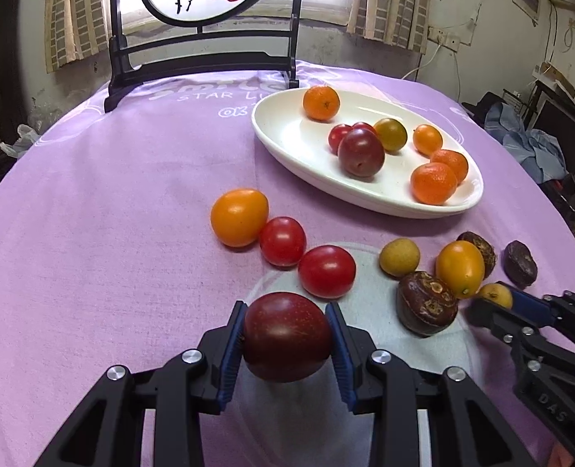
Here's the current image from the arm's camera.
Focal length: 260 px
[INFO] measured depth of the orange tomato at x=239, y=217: 14.9 centimeters.
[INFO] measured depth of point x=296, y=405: 10.3 centimeters.
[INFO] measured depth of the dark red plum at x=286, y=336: 8.7 centimeters.
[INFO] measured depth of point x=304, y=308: 9.5 centimeters.
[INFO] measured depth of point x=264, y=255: 15.1 centimeters.
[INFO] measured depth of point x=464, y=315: 14.2 centimeters.
